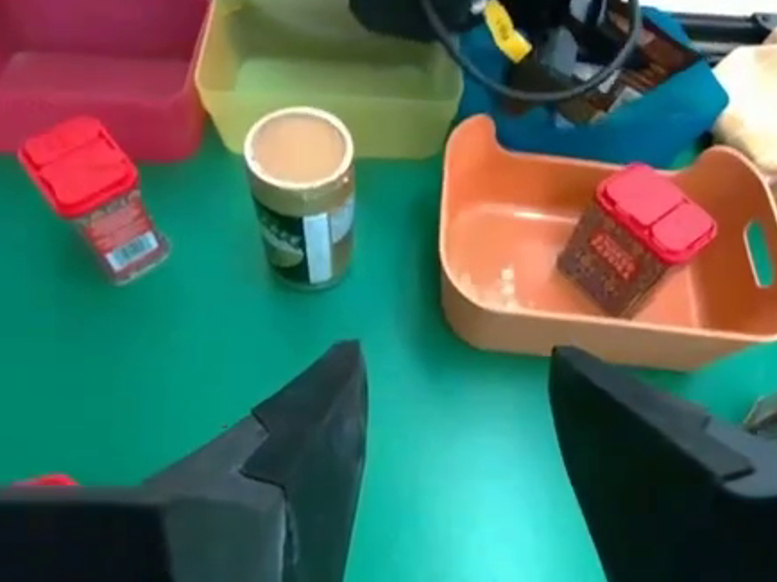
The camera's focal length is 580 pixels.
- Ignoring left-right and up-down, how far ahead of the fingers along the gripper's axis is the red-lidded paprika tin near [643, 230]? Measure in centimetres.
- 22.4 cm.
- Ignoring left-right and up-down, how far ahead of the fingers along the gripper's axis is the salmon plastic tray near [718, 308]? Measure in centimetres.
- 25.2 cm.
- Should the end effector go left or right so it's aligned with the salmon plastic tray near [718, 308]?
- Right.
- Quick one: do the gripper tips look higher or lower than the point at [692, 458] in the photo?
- Higher.
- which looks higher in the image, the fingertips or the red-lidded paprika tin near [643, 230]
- The red-lidded paprika tin near [643, 230].
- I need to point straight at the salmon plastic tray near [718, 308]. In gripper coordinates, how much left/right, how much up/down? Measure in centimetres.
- Right 19.5 cm, then down 10.5 cm.
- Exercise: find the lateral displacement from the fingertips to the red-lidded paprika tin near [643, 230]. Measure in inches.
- Right 4.9 in.
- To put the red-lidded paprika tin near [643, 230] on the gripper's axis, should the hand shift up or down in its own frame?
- Down.
